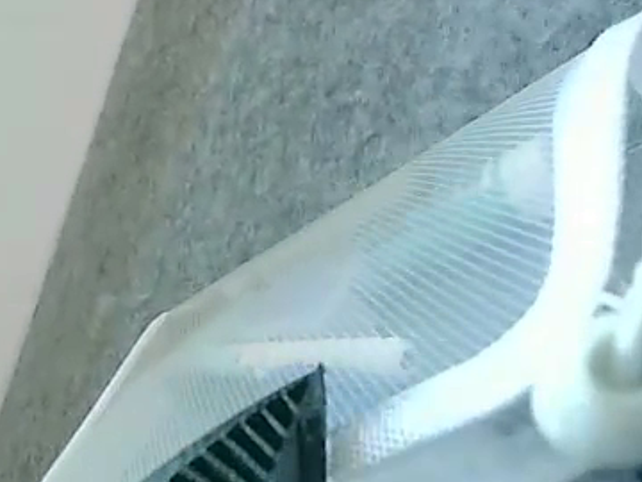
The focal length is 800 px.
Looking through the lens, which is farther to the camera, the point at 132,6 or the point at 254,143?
the point at 132,6

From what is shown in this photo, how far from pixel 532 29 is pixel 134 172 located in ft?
0.85

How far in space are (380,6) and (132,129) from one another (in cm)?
20.4

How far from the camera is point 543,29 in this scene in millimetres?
227

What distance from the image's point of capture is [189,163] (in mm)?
386

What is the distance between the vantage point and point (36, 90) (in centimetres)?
47.0

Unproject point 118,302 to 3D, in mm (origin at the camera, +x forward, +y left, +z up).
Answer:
(393, 98, -30)

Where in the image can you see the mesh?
(403, 306)

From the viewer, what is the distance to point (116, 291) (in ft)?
1.31

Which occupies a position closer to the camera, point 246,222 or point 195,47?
point 246,222

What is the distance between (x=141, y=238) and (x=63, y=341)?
3.12 inches

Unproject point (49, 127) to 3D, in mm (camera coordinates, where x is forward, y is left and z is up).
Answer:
(476, 157, 65)

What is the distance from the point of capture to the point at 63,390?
40.8cm

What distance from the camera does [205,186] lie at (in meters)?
0.36

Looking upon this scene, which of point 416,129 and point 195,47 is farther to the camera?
point 195,47

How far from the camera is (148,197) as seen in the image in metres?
0.41

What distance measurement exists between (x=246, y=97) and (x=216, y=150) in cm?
2.8

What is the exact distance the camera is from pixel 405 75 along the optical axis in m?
0.28
